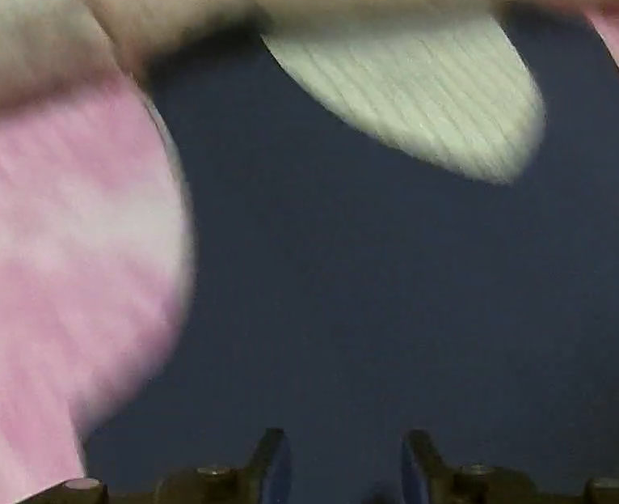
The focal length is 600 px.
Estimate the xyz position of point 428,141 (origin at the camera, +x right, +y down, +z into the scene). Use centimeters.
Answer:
(5.6, -5.3, 27.4)

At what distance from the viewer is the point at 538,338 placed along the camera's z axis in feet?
0.687

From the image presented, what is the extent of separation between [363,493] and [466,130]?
187 mm

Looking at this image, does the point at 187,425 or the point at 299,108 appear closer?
the point at 187,425

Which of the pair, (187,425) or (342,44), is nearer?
(187,425)

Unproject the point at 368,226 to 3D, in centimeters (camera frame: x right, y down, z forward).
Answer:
(2.4, -1.0, 23.7)

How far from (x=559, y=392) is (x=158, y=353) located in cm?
14.2

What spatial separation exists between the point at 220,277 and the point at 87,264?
2.04 inches

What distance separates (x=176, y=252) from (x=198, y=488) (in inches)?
5.47

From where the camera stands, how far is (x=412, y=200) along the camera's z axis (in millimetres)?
249

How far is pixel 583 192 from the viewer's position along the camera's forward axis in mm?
263

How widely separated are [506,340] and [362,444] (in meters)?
0.070

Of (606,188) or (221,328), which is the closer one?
(221,328)

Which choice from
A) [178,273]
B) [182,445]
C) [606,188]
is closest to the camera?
[182,445]

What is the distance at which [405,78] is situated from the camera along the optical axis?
303 millimetres

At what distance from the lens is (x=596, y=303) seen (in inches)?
8.72

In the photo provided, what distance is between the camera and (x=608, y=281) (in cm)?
23.0

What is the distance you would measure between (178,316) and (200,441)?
1.86 inches

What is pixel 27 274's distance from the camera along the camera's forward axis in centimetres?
20.8

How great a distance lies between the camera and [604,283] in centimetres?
22.9

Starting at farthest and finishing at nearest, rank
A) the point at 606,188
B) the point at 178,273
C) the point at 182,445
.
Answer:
the point at 606,188, the point at 178,273, the point at 182,445

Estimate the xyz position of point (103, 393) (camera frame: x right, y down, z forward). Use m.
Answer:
(-0.069, 0.045, 0.183)

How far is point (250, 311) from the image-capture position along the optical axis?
0.208m
